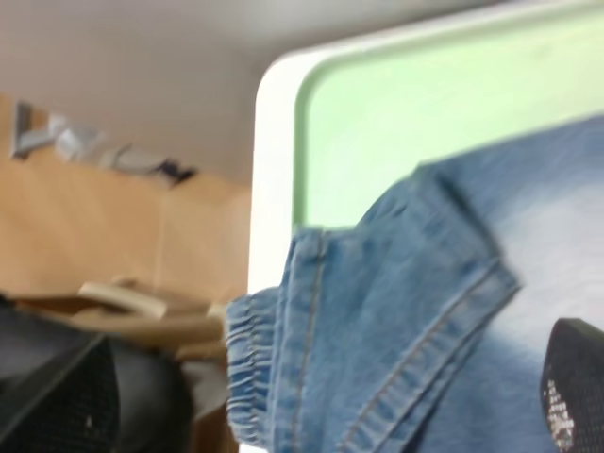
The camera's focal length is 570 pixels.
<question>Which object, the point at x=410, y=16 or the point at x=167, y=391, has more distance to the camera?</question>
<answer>point at x=167, y=391</answer>
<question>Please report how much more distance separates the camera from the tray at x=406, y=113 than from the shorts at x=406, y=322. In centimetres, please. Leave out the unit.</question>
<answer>5.9</answer>
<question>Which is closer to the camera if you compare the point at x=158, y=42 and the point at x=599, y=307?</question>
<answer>point at x=599, y=307</answer>
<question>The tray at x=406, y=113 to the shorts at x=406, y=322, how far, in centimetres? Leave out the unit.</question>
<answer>14.4</answer>
